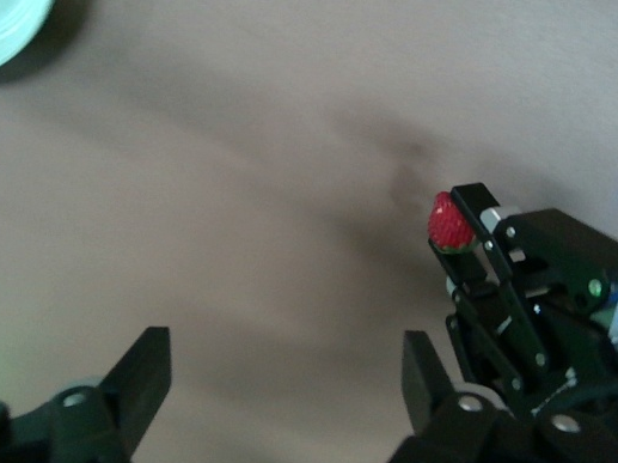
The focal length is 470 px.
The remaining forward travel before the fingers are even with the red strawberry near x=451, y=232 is 9.0 cm.
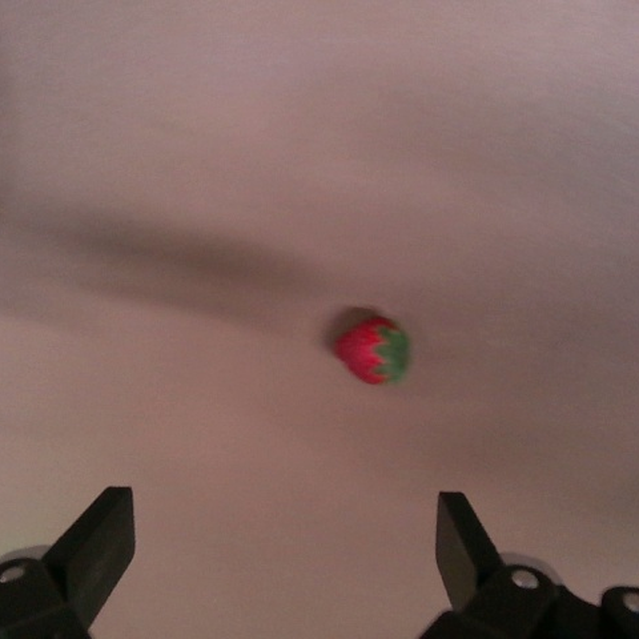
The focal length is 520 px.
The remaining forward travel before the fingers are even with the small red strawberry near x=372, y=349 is 6.5 cm.
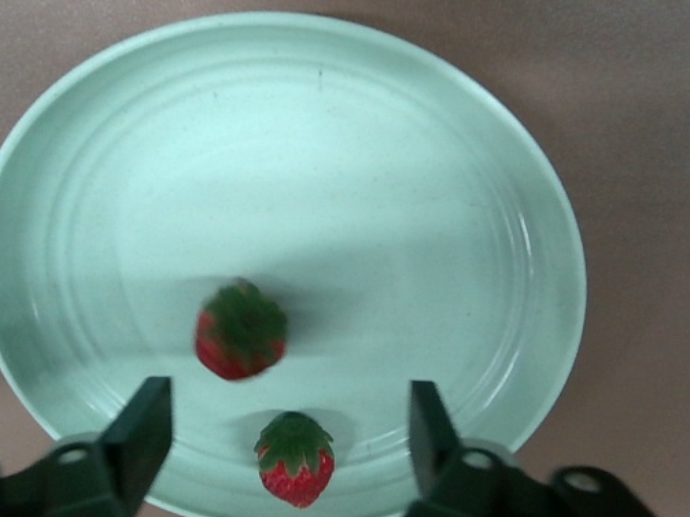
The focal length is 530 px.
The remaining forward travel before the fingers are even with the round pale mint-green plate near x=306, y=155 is 1.8 cm.
